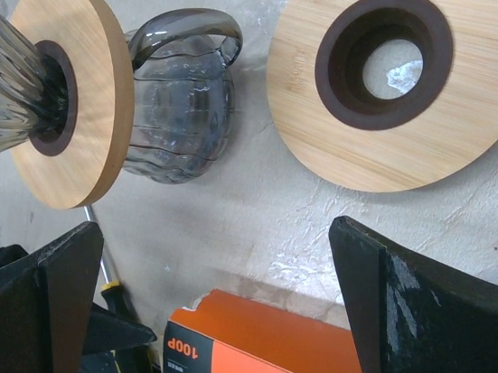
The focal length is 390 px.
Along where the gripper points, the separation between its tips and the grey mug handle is 0.11 metres.
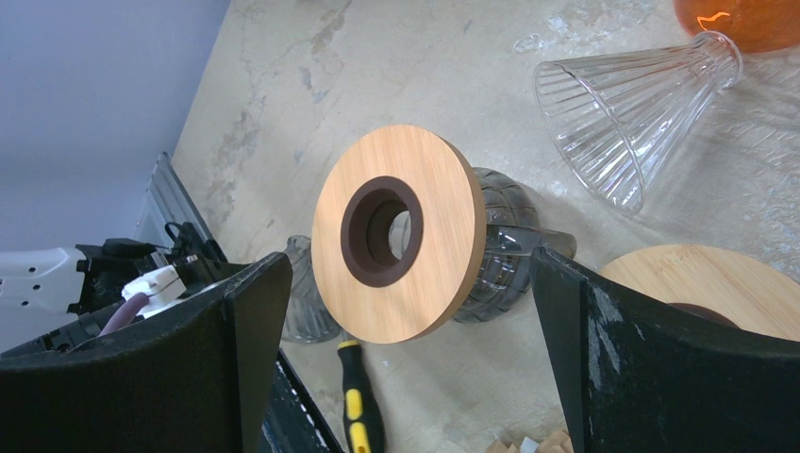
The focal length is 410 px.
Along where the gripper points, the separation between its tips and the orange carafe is 0.12 metres.
